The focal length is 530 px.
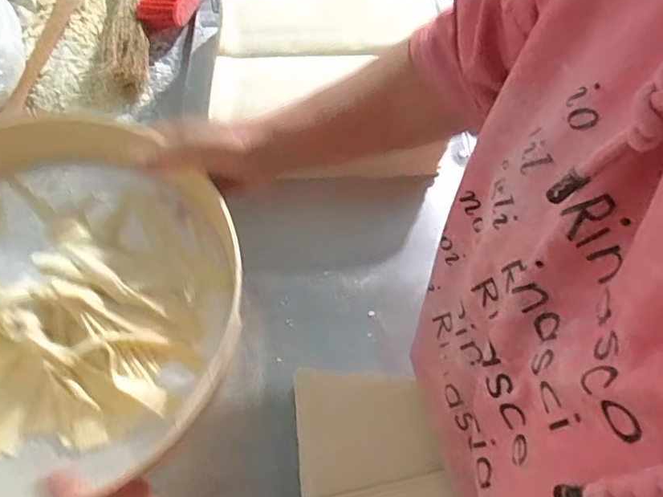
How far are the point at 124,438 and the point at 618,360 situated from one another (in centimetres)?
32.5

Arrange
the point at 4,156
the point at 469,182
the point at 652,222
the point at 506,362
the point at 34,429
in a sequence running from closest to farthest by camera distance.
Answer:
the point at 652,222 → the point at 506,362 → the point at 469,182 → the point at 34,429 → the point at 4,156

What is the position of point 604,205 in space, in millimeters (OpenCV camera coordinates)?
(104, -18, 222)

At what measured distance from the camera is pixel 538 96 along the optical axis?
27.2 cm

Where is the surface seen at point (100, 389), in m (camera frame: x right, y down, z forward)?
(-0.172, 0.104, 0.389)

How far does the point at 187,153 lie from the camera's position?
15.85 inches

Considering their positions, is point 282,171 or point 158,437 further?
point 282,171

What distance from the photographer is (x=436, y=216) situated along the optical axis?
60.4cm

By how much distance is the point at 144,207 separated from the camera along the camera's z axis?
465 millimetres

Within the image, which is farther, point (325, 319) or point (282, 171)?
point (325, 319)

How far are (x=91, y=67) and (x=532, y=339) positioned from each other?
68.1 cm

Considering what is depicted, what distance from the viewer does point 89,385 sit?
387 millimetres

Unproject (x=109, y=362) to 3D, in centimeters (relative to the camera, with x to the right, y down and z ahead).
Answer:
(-16.8, 8.5, 39.2)

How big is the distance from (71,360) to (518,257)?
0.31 m

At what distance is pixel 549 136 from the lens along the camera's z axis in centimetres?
26.0

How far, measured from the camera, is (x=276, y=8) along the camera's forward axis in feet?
2.07

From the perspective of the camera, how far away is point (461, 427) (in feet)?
1.24

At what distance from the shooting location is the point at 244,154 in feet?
1.37

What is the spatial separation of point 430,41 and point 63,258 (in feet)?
1.07

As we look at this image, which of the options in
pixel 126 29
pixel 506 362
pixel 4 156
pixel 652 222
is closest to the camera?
pixel 652 222

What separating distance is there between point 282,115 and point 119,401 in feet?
0.83

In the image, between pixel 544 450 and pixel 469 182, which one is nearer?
pixel 544 450

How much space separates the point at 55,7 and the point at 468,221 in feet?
2.30
